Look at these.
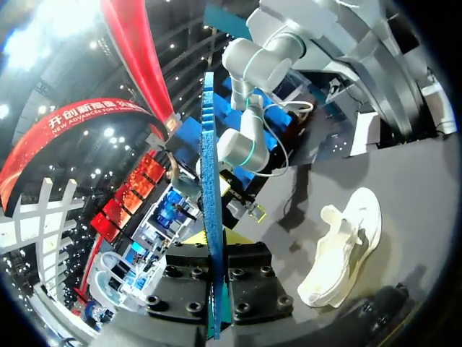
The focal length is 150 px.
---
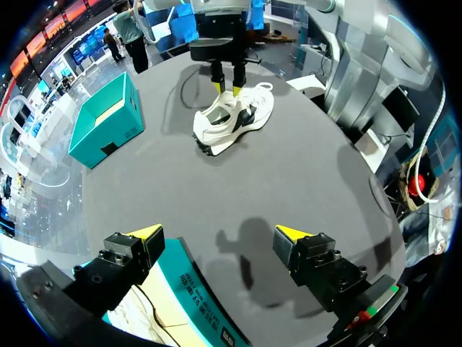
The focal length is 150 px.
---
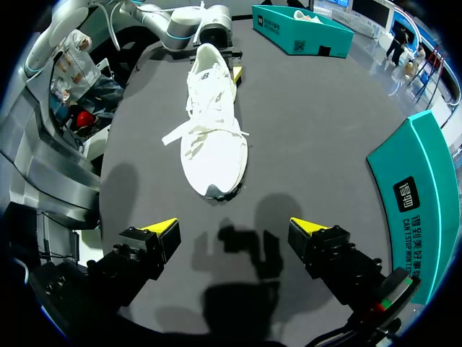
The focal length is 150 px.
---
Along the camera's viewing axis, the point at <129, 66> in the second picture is 2.8 m out.
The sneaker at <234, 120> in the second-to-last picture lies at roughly 0.4 m from the camera.
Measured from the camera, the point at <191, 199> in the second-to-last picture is 0.4 m away.
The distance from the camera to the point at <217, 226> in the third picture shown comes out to 0.2 m.
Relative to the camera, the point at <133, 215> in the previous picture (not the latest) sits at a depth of 0.4 m.
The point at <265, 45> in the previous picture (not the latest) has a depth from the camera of 2.4 m.
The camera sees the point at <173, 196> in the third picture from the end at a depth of 6.1 m.
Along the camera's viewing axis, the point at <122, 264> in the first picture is 4.4 m out.
